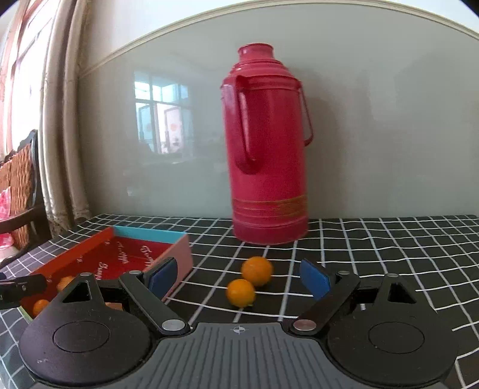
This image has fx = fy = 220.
[request] With image rows numbered from the top starting at zero, is the row number of the small orange at (240,291) larger than that of the tall pink thermos flask at (262,96)?
[reply] yes
[request] Is the black checked cloth at (365,253) closest to the left or right edge of the photo?
[reply] right
